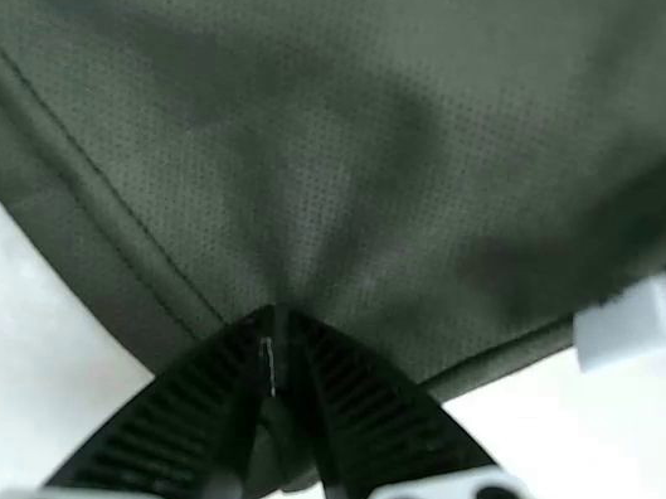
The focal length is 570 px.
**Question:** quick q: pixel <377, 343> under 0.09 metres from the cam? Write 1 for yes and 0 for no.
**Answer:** 0

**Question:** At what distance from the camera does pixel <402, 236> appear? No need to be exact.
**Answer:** 0.12 metres

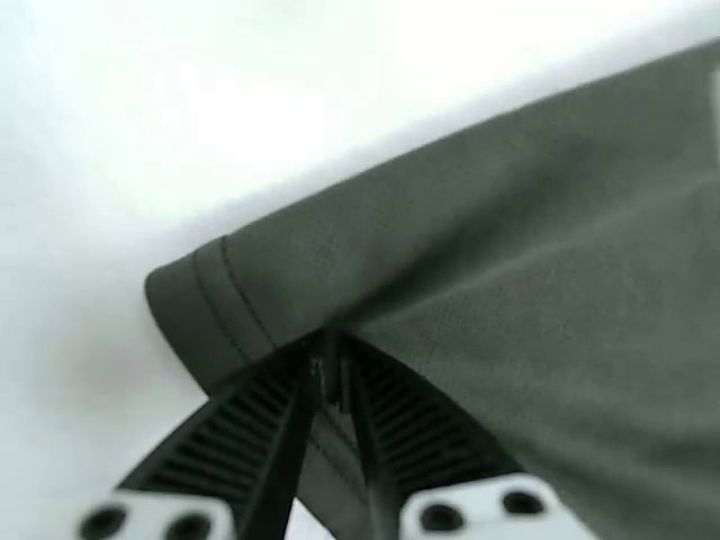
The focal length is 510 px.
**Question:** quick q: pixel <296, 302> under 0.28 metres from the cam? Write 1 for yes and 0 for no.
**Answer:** 1

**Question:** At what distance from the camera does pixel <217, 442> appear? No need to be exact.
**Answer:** 0.09 metres

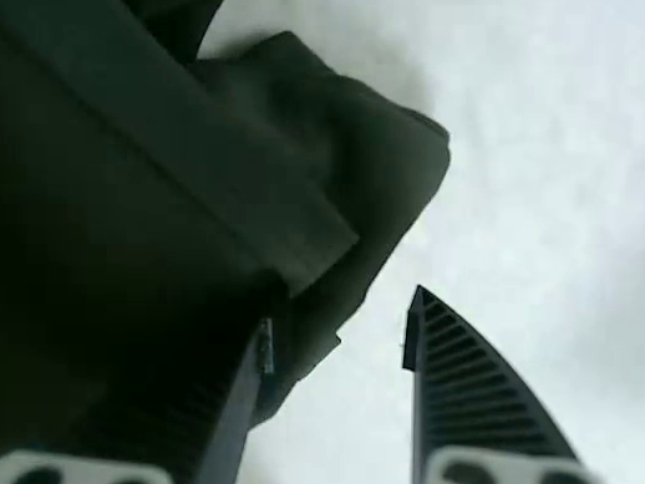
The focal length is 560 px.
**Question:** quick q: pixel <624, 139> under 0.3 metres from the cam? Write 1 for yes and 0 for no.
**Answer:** 1

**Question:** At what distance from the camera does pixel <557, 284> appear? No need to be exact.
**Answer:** 0.16 metres

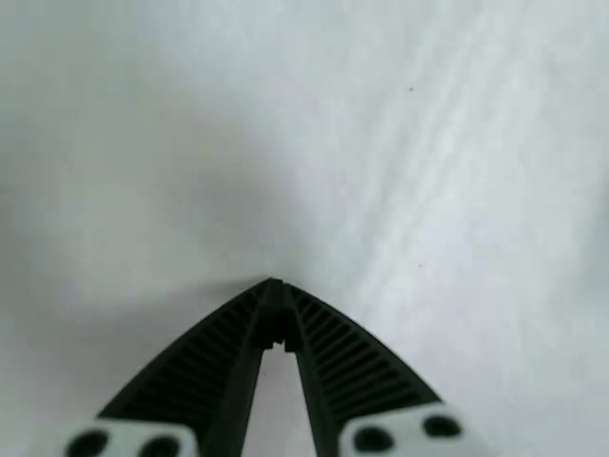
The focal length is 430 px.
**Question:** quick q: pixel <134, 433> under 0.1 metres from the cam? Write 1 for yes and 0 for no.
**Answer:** 1

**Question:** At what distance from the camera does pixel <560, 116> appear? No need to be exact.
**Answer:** 0.11 metres

